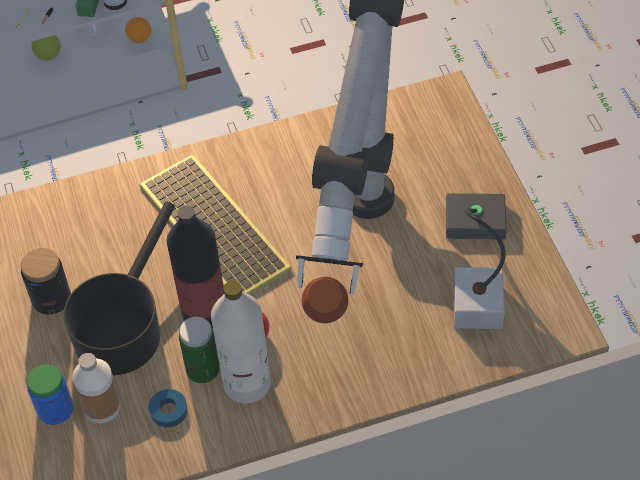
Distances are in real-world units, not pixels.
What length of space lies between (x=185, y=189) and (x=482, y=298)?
0.658 m

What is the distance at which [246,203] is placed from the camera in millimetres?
2910

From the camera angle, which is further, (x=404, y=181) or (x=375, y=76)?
(x=404, y=181)

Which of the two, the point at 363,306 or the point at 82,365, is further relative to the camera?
the point at 363,306

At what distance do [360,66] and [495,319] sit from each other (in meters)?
0.538

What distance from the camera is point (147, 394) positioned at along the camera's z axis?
104.50 inches

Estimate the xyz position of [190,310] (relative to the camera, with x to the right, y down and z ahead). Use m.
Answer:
(-0.242, 0.132, 2.686)

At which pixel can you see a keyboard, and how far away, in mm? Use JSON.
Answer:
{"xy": [227, 220], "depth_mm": 2865}

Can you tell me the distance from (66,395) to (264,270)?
0.461 metres

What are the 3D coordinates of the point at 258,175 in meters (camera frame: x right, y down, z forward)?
(-0.126, -0.132, 2.952)

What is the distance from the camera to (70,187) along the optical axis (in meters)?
2.952

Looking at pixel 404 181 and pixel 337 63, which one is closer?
pixel 404 181

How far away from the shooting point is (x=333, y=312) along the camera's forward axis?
2.527 metres

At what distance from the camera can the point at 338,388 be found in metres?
2.647

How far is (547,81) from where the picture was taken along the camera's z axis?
13.204 feet

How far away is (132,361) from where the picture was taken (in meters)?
2.659

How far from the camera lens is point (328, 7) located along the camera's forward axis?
4.229 meters

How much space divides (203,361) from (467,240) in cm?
59.6
